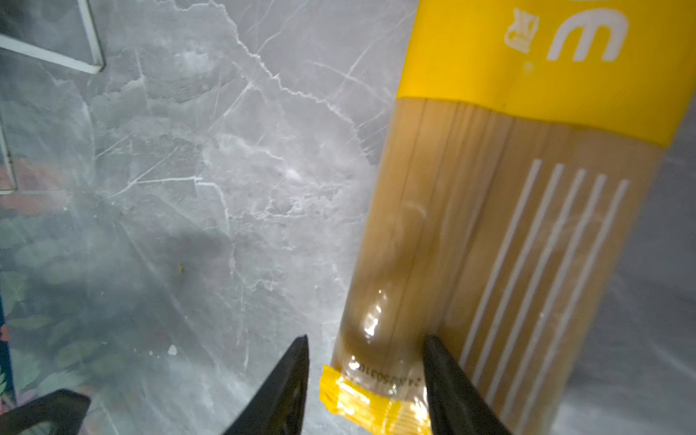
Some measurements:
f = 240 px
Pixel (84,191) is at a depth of 244 millimeters.
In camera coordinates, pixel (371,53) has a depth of 114 millimeters.
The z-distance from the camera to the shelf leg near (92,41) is 209 millimeters.
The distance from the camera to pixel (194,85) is 165 millimeters.
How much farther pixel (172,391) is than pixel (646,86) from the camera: 137 millimeters.
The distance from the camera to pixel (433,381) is 76 millimeters.
